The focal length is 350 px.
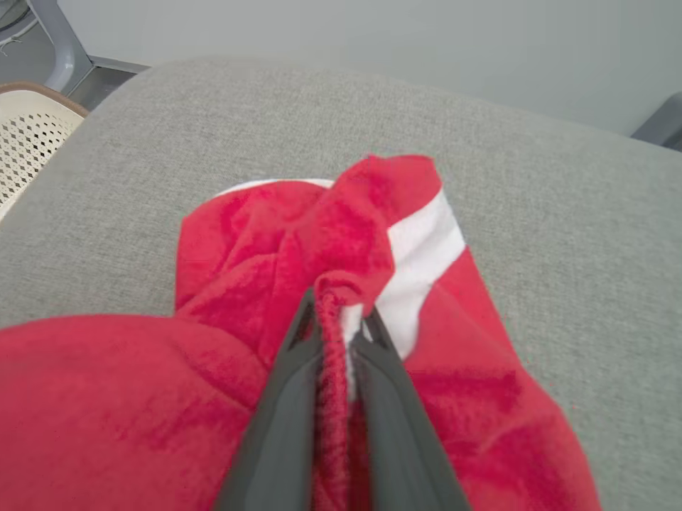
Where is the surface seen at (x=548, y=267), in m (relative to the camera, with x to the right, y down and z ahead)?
(0.096, 0.005, 0.158)

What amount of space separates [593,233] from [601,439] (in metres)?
0.099

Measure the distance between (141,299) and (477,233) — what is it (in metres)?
0.152

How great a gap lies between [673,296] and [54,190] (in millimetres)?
307

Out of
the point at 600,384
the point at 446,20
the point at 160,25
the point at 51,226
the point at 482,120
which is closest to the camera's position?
the point at 600,384

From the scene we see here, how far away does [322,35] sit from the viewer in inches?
20.23

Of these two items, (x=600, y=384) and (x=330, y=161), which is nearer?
(x=600, y=384)

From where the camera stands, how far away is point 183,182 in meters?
0.177

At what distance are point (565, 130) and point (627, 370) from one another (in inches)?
6.00

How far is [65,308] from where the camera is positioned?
14.1cm

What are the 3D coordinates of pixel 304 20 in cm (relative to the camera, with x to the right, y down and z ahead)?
(-5.1, -33.4, 49.9)

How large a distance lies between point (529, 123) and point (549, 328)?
5.54 inches

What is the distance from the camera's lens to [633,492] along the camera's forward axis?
0.367 feet

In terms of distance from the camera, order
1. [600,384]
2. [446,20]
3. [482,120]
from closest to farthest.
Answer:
[600,384] → [482,120] → [446,20]

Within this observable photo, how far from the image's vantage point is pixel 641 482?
11.3cm

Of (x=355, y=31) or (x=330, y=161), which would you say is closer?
(x=330, y=161)

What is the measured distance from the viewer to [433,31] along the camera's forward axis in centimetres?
46.7

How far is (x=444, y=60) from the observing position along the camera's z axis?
49.6 centimetres

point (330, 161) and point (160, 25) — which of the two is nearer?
point (330, 161)

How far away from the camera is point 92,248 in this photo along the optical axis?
156 mm

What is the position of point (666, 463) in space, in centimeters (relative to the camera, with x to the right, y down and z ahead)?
(12.1, 7.7, 11.7)

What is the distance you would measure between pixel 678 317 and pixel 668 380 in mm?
33

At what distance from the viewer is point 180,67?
0.767ft
